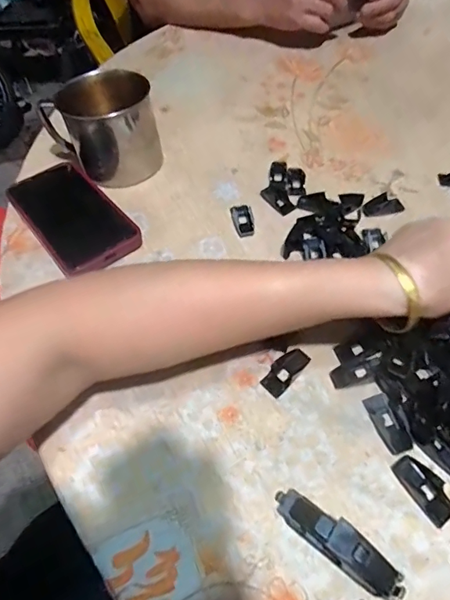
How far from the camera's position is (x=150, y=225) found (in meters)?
0.453

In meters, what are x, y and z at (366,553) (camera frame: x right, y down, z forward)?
(0.081, 0.143, 0.264)

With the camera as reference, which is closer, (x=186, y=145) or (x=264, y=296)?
(x=264, y=296)

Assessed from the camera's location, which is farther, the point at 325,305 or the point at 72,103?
the point at 72,103

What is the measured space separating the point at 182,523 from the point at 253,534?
0.045 meters

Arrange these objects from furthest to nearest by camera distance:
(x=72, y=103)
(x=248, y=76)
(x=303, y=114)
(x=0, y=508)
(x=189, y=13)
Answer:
(x=0, y=508), (x=189, y=13), (x=248, y=76), (x=303, y=114), (x=72, y=103)

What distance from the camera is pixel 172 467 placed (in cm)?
31.5

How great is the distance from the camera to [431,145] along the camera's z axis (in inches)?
19.81

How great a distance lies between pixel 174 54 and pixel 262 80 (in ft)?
0.561

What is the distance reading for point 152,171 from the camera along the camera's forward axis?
0.490 metres

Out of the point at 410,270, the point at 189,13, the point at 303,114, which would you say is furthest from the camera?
the point at 189,13

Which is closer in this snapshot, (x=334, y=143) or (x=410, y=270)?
(x=410, y=270)

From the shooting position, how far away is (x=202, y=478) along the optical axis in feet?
1.020

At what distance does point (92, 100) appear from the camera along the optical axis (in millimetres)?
481

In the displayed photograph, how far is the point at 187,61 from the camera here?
26.25 inches

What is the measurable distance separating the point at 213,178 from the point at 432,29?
50.5cm

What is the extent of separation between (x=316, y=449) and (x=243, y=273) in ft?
0.443

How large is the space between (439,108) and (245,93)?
26.2 centimetres

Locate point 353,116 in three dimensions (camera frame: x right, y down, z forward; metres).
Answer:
(0.170, -0.241, 0.551)

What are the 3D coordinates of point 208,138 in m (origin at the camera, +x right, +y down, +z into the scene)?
(-0.020, -0.199, 0.528)

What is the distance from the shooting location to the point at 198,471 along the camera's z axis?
0.313m

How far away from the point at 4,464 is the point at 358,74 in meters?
1.070

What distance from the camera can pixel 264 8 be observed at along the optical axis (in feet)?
2.093
